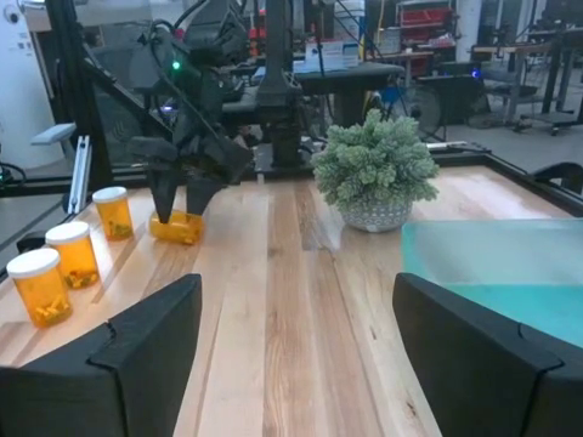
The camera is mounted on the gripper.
What's the approach-axis offset to the white cap located at column 37, row 261 from the fingertips?
1. 232 mm 2. 161 mm

1

The white cap located at column 37, row 261, left or right of the fingertips, and how much?
1. left 217 mm 2. right 217 mm

1

